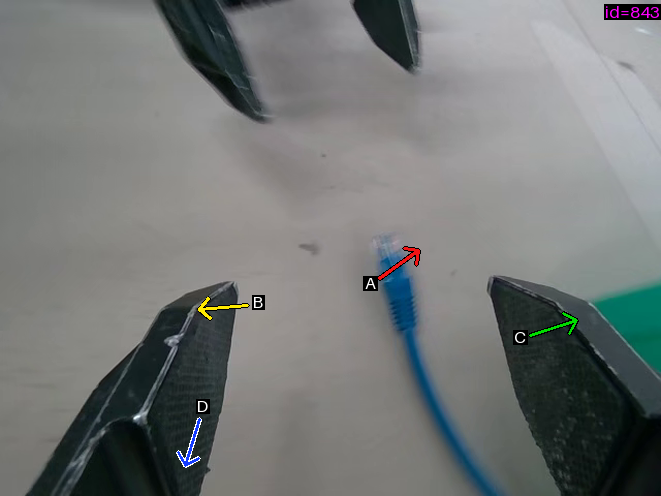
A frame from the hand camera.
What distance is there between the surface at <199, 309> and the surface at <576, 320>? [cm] 6.7 cm
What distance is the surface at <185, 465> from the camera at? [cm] 6.7 cm
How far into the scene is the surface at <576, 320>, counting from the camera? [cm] 6.8 cm
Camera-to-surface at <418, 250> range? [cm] 18.1 cm
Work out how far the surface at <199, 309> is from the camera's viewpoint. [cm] 7.6 cm
